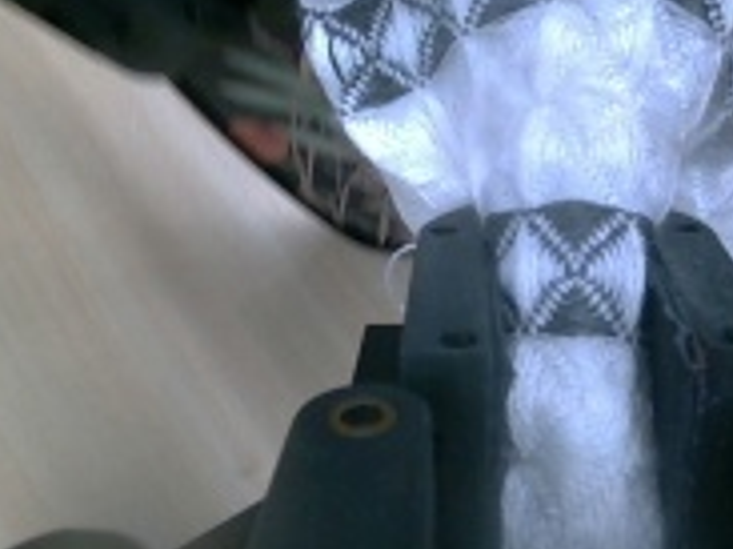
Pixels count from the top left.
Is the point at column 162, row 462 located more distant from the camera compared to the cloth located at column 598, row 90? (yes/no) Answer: Yes
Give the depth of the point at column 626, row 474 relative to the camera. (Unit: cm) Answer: About 7.7cm
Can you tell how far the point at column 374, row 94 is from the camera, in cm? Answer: About 9.2cm
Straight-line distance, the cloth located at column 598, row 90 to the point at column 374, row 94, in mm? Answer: About 24mm
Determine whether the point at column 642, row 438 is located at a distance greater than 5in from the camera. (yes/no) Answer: No
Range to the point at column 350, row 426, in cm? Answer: About 6.9cm
